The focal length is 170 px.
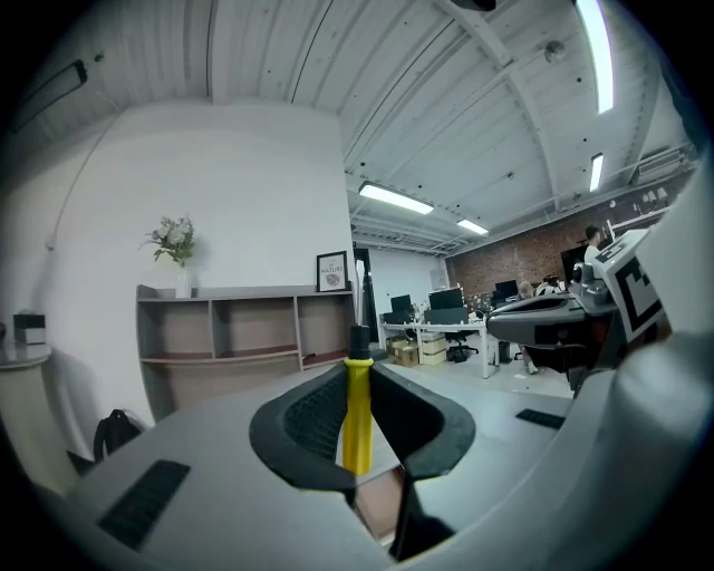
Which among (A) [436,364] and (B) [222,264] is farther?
(A) [436,364]

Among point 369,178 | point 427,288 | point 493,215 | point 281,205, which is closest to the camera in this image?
point 281,205

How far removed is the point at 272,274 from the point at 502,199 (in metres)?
5.051

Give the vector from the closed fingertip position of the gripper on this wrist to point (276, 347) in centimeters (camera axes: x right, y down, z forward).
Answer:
(-41.1, 27.5, 67.0)

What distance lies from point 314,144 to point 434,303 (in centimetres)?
328.5

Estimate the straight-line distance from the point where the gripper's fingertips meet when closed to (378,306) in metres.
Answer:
4.996

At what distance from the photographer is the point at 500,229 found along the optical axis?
464.0 cm

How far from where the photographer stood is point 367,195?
2.217 meters

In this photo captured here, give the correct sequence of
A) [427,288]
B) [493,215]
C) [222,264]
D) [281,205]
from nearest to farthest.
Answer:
1. [222,264]
2. [281,205]
3. [493,215]
4. [427,288]

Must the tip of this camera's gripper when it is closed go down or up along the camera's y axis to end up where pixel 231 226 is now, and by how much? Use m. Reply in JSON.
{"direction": "up", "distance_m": 0.367}

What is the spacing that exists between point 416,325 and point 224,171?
3885 millimetres

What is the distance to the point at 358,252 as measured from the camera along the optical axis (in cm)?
509.3

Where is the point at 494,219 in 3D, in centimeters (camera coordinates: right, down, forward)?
(427.5, -196.1, 414.0)

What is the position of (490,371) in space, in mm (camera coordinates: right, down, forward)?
(2363, 1569, 2292)

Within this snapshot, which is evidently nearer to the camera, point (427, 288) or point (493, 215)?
point (493, 215)

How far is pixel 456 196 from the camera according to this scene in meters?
3.160

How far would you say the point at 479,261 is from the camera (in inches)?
215.80

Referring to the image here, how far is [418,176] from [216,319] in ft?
10.878

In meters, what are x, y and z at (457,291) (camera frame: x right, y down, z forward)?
(1.852, 0.160, 2.779)

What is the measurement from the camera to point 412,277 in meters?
5.826

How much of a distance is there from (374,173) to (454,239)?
4041 mm

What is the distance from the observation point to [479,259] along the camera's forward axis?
548.3cm

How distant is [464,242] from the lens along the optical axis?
564.6 cm

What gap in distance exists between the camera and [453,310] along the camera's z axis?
276.9 centimetres

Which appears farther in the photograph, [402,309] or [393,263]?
[393,263]

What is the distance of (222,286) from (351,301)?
27.27 inches

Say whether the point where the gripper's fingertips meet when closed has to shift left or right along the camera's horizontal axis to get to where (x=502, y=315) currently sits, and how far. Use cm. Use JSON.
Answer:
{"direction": "right", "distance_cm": 18.2}
